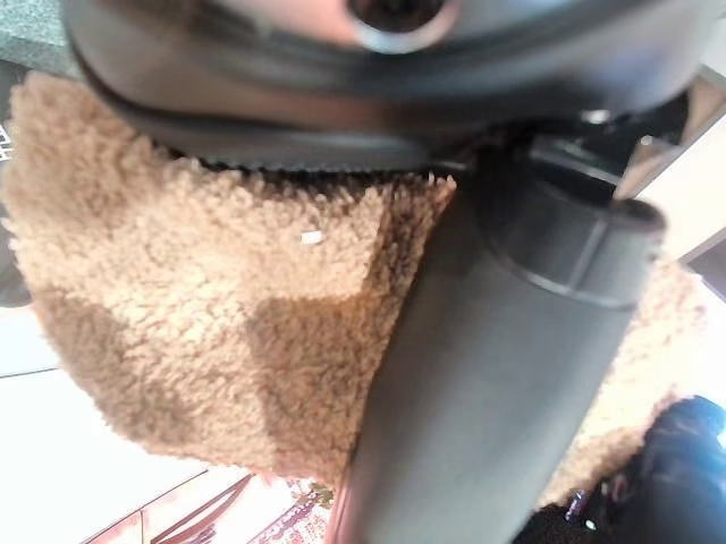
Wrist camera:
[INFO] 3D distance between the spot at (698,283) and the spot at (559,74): 9.3 centimetres
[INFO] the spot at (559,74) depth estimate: 4.2 centimetres
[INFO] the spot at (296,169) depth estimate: 6.9 centimetres
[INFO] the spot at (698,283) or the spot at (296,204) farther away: the spot at (698,283)
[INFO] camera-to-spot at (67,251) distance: 7.8 centimetres
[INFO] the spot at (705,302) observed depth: 9.6 centimetres
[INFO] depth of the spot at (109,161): 7.0 centimetres
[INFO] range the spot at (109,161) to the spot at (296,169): 3.9 centimetres
